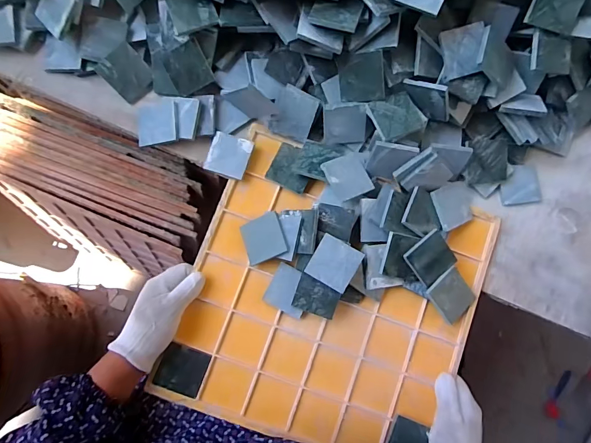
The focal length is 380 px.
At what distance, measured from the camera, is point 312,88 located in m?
0.467

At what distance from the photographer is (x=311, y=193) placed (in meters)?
0.467

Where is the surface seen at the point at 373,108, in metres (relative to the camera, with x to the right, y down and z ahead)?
(0.087, -0.124, 0.427)

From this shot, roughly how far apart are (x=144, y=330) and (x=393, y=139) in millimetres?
333

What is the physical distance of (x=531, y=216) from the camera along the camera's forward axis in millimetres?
474

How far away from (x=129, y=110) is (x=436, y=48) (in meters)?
0.366

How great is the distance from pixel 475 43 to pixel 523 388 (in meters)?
0.868

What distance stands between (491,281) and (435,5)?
30.7cm

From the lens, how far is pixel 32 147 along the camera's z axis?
0.607 meters

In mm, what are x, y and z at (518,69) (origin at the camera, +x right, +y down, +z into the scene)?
(253, -171, 438)

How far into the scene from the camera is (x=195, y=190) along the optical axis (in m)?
0.621

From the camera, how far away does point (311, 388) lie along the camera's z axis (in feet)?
1.368

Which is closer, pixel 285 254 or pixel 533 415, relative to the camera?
pixel 285 254

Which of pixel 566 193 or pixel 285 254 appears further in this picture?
pixel 566 193

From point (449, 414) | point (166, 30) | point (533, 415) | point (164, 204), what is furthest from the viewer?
point (533, 415)

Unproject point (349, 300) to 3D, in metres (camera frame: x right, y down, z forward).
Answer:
(0.063, 0.093, 0.436)

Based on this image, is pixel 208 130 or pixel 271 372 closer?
pixel 271 372

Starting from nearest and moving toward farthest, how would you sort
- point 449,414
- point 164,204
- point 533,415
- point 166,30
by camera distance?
point 449,414 < point 166,30 < point 164,204 < point 533,415

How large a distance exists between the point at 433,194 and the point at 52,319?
70.4cm

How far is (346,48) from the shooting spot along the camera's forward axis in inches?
16.76

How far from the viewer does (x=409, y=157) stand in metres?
0.423

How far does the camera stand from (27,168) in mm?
588

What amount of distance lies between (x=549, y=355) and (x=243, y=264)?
88.3 centimetres
